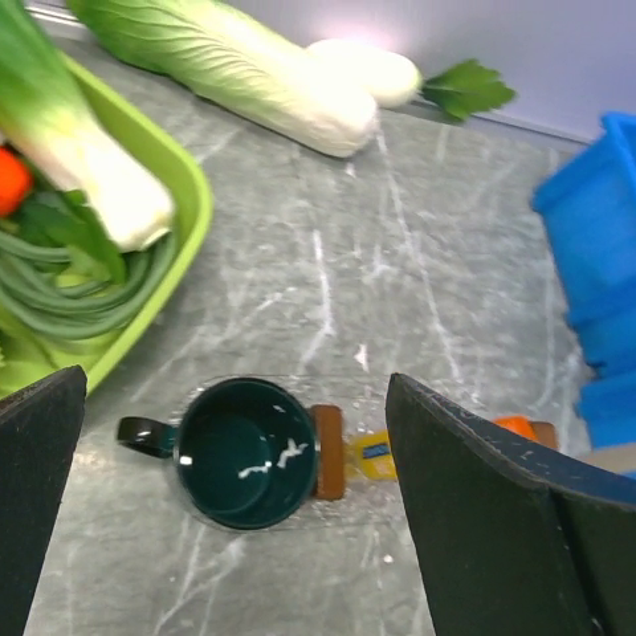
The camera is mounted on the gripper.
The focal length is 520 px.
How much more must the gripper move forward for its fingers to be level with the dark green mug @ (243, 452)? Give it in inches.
3.4 in.
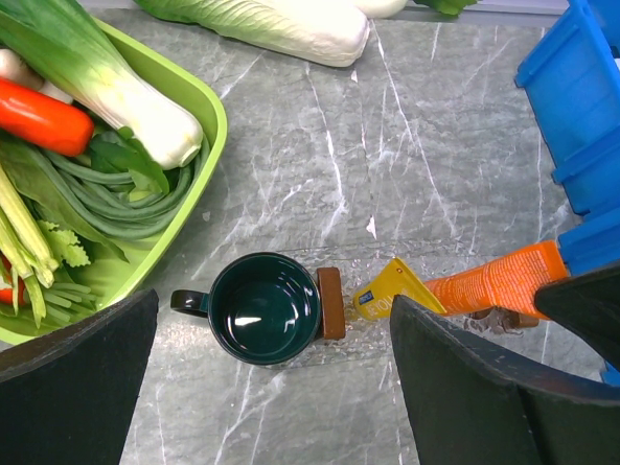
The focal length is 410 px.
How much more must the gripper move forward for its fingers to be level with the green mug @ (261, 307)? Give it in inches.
5.1 in.
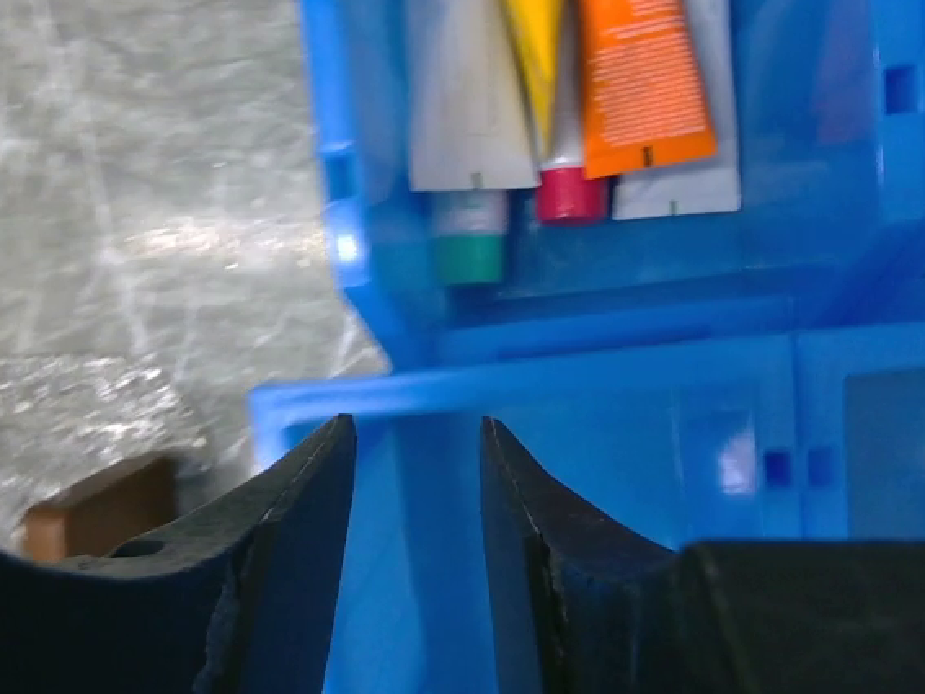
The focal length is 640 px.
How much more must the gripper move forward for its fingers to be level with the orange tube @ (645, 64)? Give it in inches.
5.5 in.
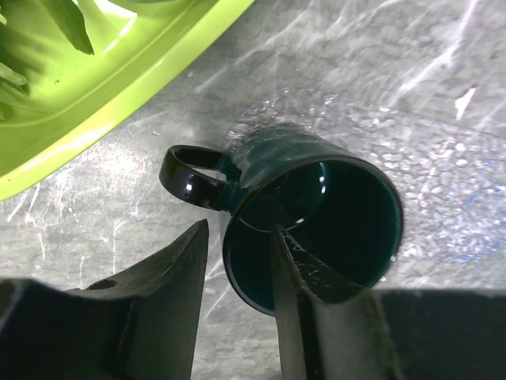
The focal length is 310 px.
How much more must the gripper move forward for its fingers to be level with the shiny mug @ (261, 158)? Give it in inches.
0.9 in.
